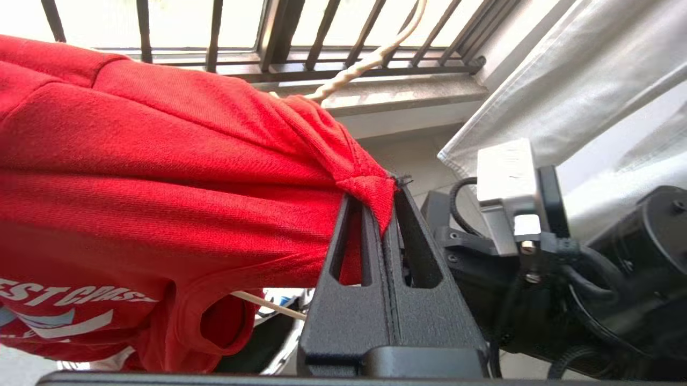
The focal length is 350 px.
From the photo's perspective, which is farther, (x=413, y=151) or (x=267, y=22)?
(x=413, y=151)

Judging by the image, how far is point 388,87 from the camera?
112.3cm

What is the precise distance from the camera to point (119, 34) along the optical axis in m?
0.718

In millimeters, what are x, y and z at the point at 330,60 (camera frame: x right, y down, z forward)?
(-38, -387, 990)

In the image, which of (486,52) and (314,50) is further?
(486,52)

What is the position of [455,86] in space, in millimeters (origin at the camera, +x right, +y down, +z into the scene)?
(403, -401, 1256)

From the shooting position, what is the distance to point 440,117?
133.9cm

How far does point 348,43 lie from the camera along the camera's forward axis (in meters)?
1.031

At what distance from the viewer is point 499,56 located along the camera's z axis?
1252 millimetres

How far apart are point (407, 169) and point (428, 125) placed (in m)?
0.187

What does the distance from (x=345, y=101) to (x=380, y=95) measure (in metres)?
0.132

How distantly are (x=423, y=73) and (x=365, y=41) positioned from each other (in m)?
0.244

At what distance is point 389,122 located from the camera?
1.207 metres

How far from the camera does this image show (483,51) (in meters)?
1.300

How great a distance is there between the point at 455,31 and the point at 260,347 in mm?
1109

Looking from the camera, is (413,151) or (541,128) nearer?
(541,128)

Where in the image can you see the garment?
(161, 177)

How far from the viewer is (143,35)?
0.665 m
